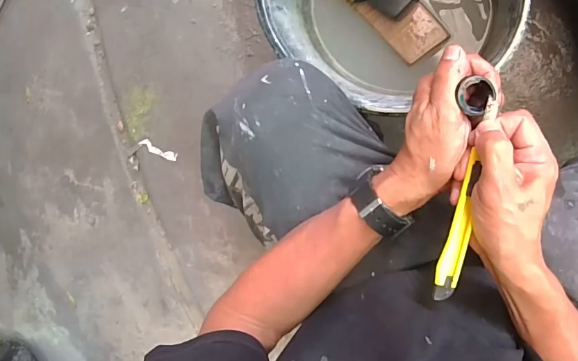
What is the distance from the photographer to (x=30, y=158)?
3.486ft

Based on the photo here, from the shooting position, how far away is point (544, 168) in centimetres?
27.1

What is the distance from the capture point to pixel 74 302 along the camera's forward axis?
114.6 cm

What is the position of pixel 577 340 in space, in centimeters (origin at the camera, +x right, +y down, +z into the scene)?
(24.7, 13.4, 28.7)

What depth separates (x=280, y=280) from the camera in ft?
1.219

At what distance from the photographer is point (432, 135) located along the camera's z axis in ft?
0.988

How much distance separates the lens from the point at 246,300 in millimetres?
378

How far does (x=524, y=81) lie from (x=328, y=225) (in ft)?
1.652

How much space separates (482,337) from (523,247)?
0.089 m

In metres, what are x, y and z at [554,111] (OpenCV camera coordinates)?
(0.450, -0.138, 0.632)

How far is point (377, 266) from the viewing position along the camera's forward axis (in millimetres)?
416

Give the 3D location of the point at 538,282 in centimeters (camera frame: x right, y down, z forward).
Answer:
(19.1, 7.5, 28.0)

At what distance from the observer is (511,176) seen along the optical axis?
0.268m

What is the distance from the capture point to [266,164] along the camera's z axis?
381 millimetres
